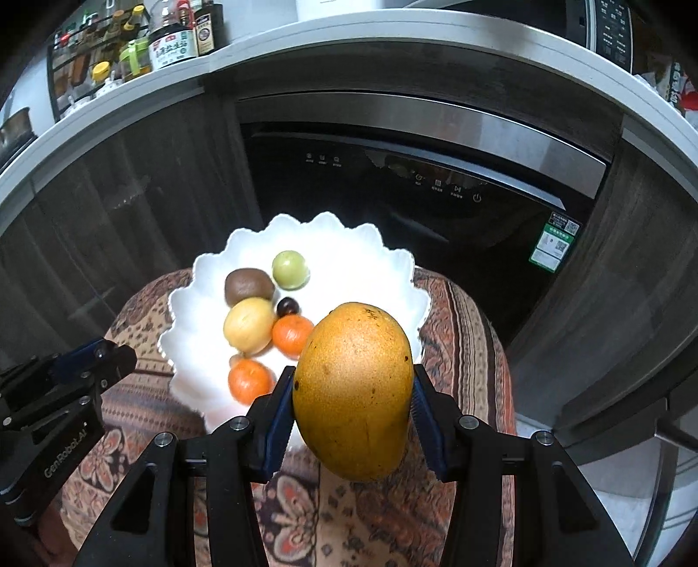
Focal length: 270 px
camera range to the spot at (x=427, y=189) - 0.338 metres
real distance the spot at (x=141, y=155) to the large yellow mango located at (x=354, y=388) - 0.509 metres
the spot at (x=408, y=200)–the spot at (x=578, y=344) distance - 0.385 metres
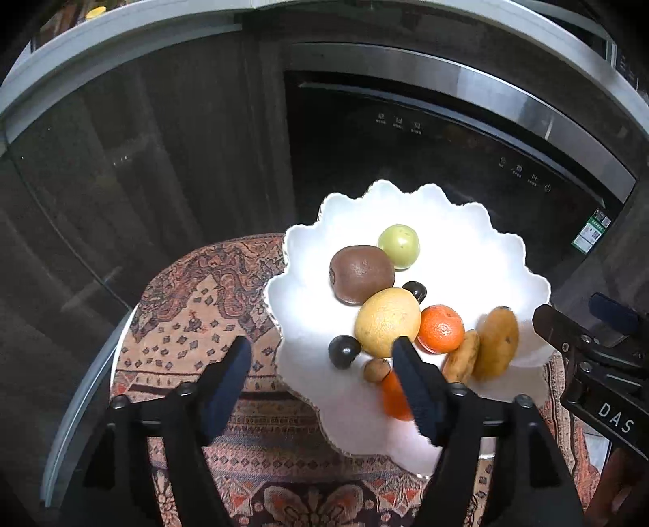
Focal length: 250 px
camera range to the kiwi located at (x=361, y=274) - 0.217 metres
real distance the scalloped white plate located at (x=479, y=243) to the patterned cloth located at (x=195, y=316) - 0.337 metres
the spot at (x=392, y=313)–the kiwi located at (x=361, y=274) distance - 0.046 metres
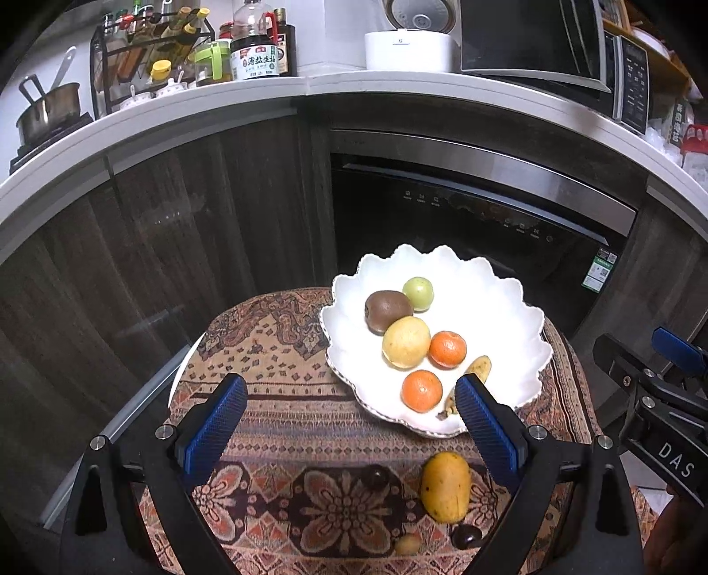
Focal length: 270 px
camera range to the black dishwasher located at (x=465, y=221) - 0.446 metres
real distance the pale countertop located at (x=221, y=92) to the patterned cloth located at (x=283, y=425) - 0.447 metres
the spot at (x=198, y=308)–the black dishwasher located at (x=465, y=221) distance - 0.495 metres
